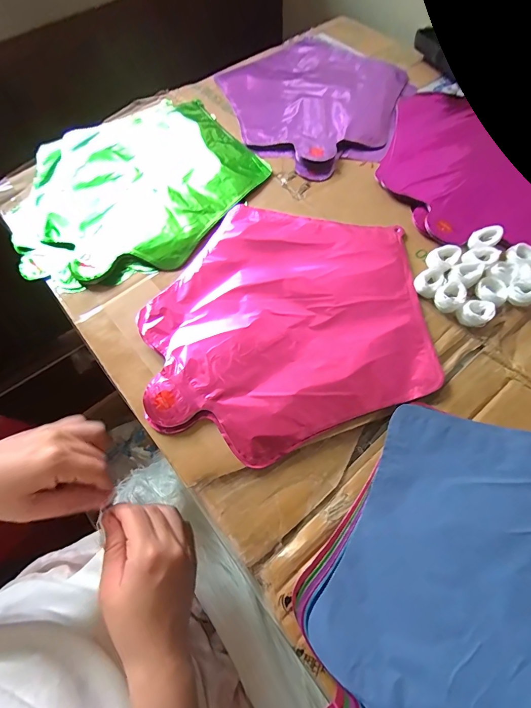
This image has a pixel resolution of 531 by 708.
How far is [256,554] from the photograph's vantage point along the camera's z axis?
23.1 centimetres

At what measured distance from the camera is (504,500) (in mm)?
233

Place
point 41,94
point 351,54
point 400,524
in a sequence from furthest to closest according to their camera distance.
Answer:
point 41,94
point 351,54
point 400,524

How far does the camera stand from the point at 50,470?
0.853 feet

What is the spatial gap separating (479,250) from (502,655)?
299 mm

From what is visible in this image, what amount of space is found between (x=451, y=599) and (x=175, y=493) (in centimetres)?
25.6

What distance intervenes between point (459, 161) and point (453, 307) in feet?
0.673

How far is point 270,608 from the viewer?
0.220 meters

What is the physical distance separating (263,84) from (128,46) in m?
0.555

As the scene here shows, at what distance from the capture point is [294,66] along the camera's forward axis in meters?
0.481

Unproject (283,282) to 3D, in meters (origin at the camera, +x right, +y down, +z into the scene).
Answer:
(0.016, -0.064, 0.311)

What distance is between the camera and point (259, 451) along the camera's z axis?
251mm

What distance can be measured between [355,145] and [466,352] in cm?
26.9

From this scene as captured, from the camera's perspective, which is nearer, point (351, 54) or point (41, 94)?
point (351, 54)

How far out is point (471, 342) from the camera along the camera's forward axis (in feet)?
0.935

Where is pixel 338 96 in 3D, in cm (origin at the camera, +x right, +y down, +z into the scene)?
(9.1, -32.2, 43.7)

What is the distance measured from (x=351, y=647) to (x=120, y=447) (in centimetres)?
66.0

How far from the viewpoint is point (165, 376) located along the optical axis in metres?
0.272

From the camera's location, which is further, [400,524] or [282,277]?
[282,277]

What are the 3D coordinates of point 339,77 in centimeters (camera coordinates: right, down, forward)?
(9.9, -36.9, 46.4)

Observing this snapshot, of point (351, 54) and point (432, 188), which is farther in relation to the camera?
point (351, 54)

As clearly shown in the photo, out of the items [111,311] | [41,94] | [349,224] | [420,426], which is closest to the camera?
[420,426]

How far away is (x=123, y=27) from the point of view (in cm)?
73.2
